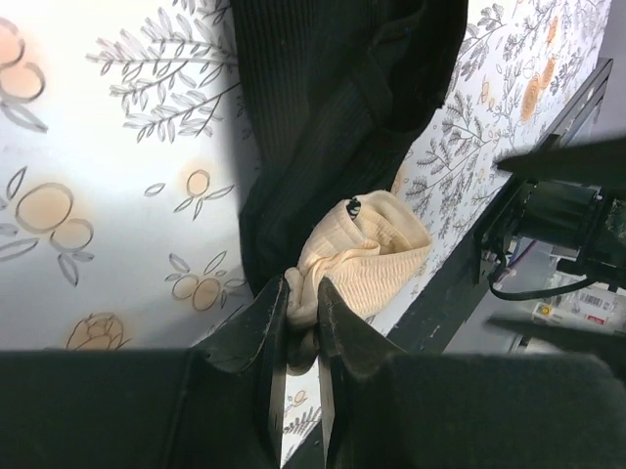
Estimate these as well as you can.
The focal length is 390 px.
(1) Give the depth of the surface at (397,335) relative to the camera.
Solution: 284 mm
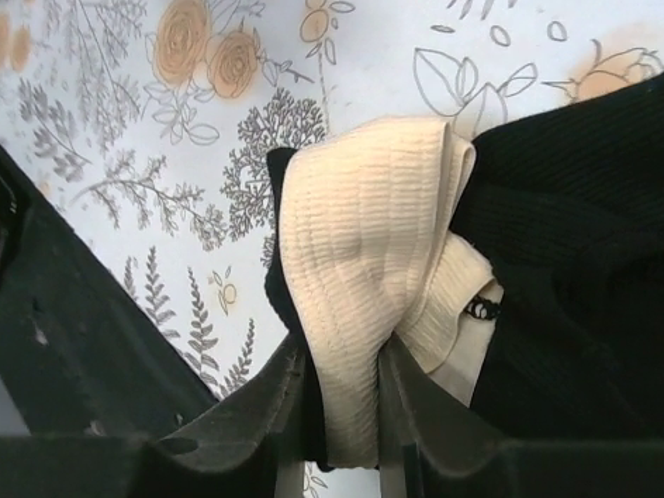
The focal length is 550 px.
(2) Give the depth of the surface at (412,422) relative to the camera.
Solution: 85 mm
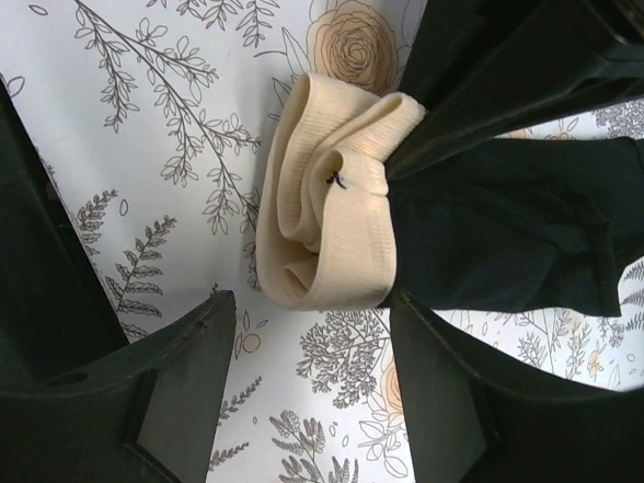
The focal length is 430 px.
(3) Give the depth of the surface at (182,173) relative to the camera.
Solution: 142 mm
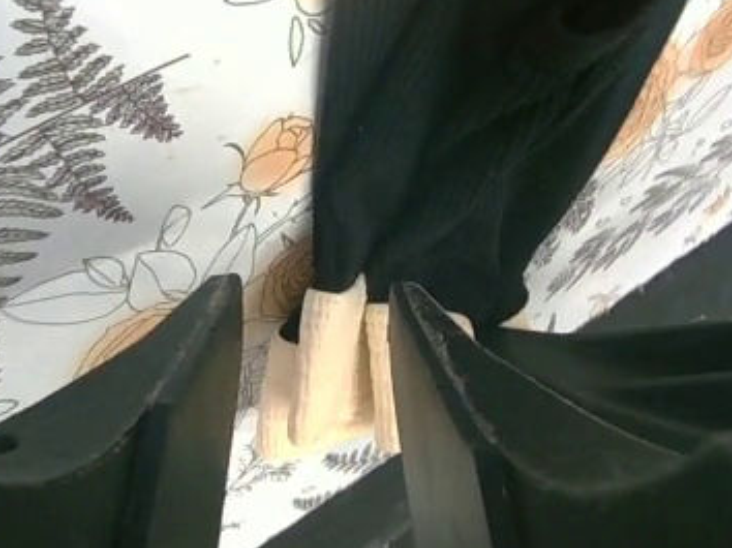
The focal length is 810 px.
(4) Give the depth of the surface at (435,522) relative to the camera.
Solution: 97 mm
